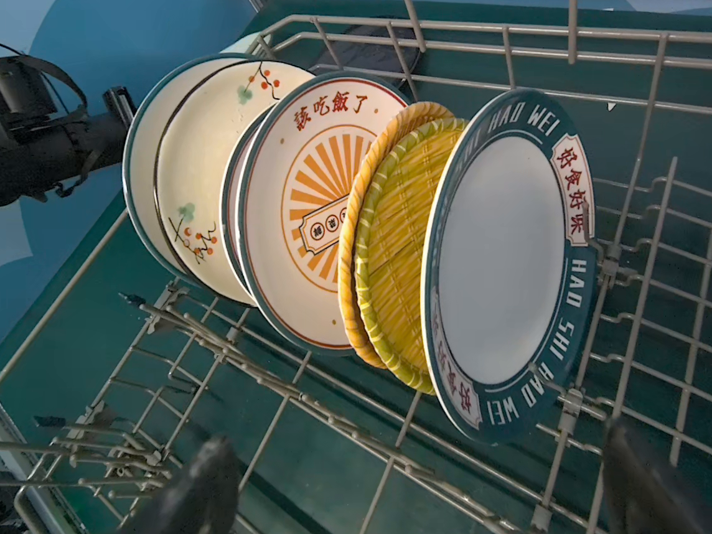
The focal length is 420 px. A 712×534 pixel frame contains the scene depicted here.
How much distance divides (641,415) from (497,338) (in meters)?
0.11

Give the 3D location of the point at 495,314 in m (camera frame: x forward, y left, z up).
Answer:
(0.266, -0.091, -0.027)

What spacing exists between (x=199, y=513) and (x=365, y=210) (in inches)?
6.80

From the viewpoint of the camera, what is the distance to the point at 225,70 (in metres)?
0.33

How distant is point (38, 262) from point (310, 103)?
1.974 ft

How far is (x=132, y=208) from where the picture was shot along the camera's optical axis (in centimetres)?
33.5

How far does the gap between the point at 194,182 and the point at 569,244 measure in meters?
0.29

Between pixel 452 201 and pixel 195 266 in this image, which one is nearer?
pixel 452 201

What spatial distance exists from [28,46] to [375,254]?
0.62 meters

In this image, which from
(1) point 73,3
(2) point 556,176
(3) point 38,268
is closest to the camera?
(2) point 556,176

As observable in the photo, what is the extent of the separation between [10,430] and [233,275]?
41.1cm

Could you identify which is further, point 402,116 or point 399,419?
point 399,419

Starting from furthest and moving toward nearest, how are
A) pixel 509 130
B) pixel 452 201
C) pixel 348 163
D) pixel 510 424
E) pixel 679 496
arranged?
pixel 348 163 → pixel 510 424 → pixel 509 130 → pixel 452 201 → pixel 679 496

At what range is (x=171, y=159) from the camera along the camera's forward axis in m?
0.33

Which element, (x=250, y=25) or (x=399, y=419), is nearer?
(x=399, y=419)

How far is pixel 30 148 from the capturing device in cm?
44.1

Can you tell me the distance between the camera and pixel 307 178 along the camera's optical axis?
1.007 ft

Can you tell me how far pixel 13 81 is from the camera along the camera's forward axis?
1.441 feet

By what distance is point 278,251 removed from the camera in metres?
0.30

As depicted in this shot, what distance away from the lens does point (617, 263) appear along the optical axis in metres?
0.30

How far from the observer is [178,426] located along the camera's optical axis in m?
0.47

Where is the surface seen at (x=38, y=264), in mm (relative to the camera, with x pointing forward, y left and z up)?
(697, 467, 10)

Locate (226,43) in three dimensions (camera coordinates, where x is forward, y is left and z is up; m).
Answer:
(0.781, 0.238, 0.396)
